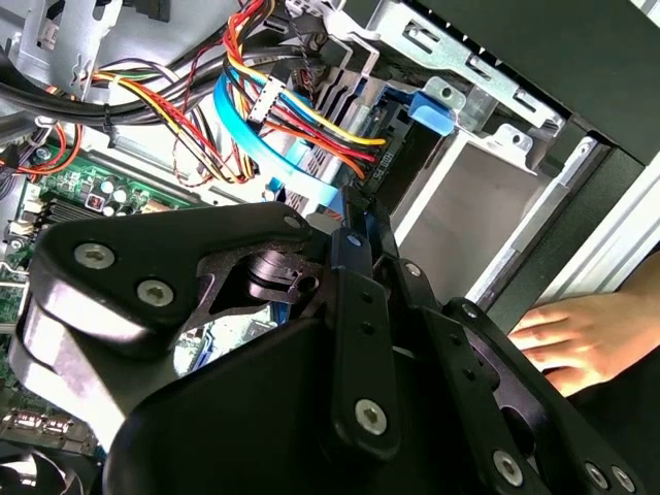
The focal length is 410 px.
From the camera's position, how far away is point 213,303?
11.0 cm

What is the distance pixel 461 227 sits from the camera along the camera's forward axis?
23.9 cm

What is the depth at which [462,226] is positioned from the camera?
0.24 metres

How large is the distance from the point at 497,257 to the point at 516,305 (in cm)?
2.4

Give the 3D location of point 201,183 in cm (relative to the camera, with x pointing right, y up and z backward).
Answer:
(-8.6, 4.2, -27.6)

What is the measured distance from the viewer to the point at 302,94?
259 millimetres

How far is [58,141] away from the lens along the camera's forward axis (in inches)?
10.54

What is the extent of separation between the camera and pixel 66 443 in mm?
332

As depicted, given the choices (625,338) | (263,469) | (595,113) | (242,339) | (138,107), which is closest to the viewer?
(263,469)

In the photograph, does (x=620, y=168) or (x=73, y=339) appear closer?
(x=73, y=339)

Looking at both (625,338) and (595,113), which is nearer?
(595,113)

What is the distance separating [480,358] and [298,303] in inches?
2.09

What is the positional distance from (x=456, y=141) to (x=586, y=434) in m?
0.11

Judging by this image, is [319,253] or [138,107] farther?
[138,107]

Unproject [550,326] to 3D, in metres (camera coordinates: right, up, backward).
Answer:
(0.215, -0.078, -0.393)

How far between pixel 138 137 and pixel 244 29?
15.4 centimetres

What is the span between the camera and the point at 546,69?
135mm

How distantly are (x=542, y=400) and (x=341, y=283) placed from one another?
0.05 metres

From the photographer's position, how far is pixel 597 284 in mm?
412

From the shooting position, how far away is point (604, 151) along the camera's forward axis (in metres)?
0.15

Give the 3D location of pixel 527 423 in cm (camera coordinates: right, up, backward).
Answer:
(4.6, -4.2, -9.4)

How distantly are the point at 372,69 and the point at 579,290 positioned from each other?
0.35m

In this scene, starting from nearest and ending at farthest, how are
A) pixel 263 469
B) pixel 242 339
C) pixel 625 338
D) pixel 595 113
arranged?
pixel 263 469
pixel 595 113
pixel 242 339
pixel 625 338
